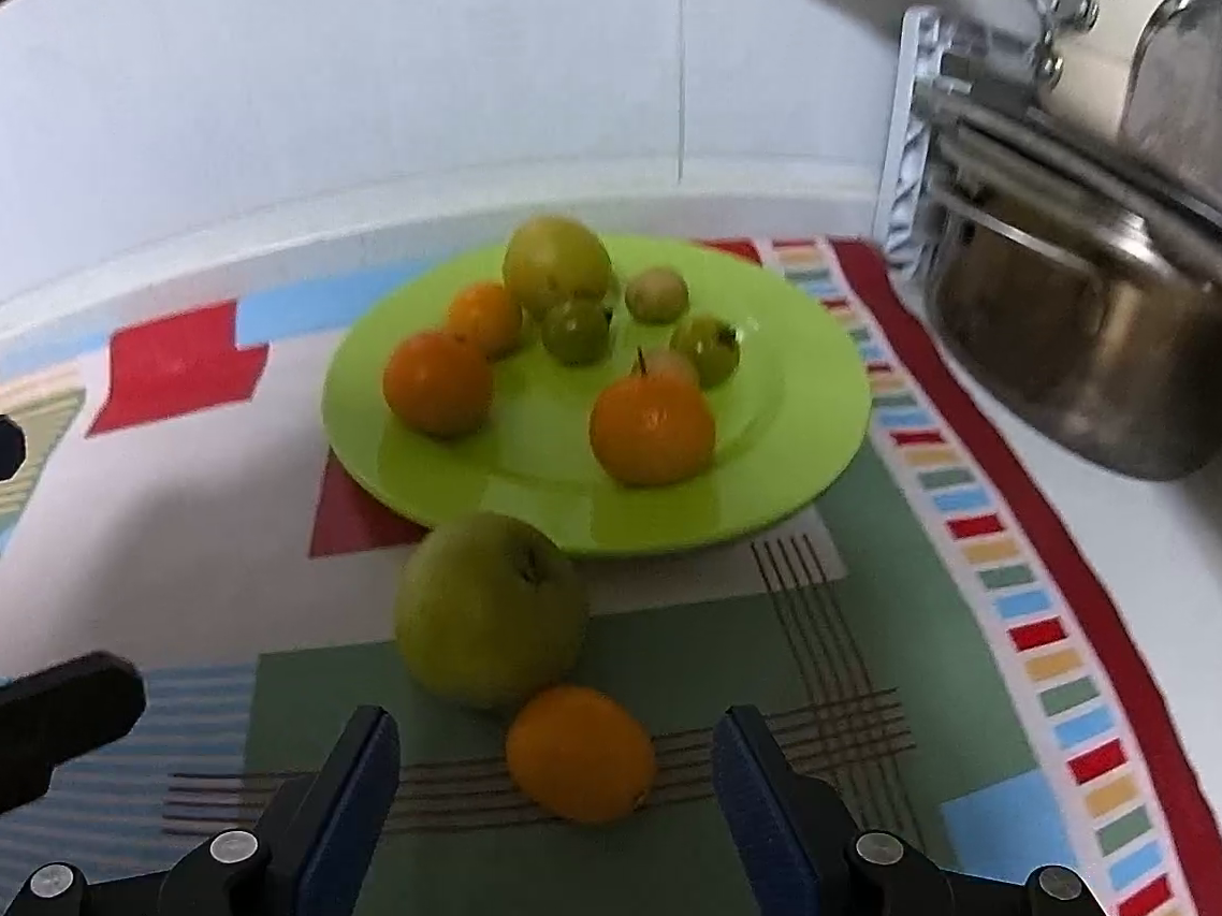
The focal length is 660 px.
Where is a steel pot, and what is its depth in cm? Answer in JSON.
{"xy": [1093, 338], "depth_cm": 19.6}
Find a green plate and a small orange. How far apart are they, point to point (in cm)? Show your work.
Green plate: pixel (793, 467), depth ≈ 21.1 cm
Small orange: pixel (580, 754), depth ≈ 14.1 cm
Gap across the image ≈ 10.3 cm
Depth gap = 21.1 - 14.1 = 7.0 cm
Distance = √(gap across the image² + depth gap²) = √(10.3² + 7.0²) = 12.5 cm
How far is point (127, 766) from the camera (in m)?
0.165
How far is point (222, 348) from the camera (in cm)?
31.2
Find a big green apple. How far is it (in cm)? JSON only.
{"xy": [490, 625], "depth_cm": 14.9}
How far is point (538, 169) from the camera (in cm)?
31.7
